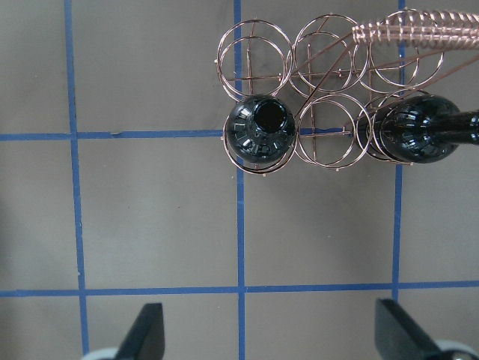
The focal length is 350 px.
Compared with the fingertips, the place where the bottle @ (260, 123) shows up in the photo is higher.
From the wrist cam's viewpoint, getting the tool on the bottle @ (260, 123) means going up.
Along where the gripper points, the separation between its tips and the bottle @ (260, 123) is 106 mm.
